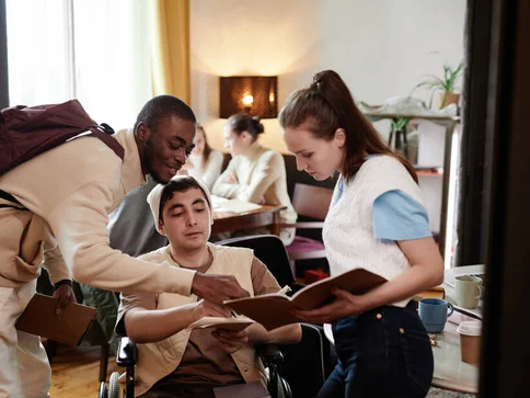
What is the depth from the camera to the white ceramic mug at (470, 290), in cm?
240.0
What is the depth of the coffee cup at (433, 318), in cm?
216.2
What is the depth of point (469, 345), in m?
1.97
